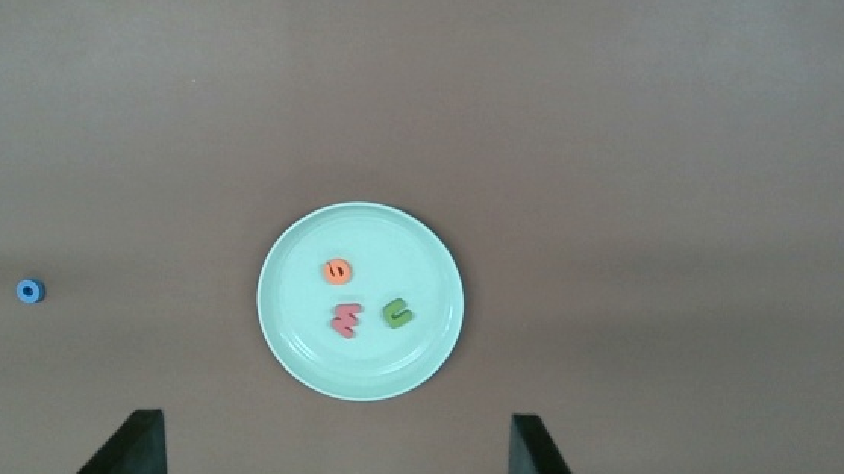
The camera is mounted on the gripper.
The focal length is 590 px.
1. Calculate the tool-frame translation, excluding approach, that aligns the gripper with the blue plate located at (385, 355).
Move the gripper 1.9 centimeters right and 13.0 centimeters down.
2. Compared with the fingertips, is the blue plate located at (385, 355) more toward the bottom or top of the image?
The blue plate located at (385, 355) is nearer the top of the image than the fingertips.
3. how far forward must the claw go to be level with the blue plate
Approximately 41.3 centimeters.
